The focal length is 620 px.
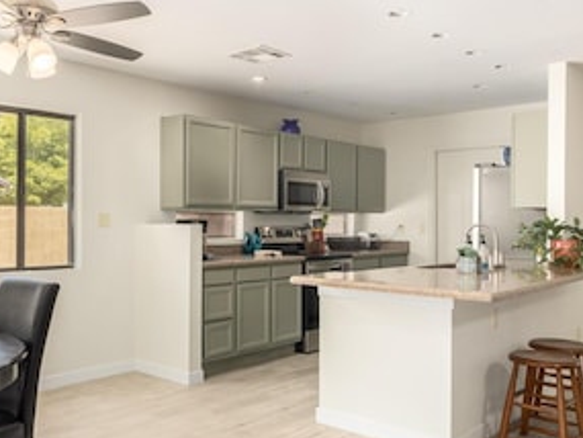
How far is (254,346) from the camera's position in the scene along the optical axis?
5.30m

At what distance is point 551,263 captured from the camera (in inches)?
178

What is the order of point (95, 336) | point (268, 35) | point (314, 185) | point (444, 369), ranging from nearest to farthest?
point (444, 369), point (268, 35), point (95, 336), point (314, 185)

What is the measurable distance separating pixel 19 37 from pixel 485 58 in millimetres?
3372

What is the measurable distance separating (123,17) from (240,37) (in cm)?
157

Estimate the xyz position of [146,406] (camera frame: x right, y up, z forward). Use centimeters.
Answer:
(-99, -126, 413)

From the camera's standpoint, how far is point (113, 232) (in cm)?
491

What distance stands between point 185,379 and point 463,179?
3945mm

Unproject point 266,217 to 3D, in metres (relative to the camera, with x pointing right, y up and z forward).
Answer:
(-0.28, 0.01, 6.41)

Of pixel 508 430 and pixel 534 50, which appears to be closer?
pixel 508 430

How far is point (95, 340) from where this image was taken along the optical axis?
477 cm

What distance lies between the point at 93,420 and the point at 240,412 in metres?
0.94

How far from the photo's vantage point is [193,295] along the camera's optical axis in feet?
15.6

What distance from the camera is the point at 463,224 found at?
7.04 m

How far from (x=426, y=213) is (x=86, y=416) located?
183 inches

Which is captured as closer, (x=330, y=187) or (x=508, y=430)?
(x=508, y=430)

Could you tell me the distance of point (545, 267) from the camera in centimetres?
446

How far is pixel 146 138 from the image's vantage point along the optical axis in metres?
5.14

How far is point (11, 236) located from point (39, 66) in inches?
77.9

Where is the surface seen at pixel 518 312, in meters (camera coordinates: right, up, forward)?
(1.44, -0.60, 4.20)

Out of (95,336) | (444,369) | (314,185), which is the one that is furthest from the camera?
(314,185)

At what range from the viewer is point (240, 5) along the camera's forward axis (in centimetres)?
344

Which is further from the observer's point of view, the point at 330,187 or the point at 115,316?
the point at 330,187
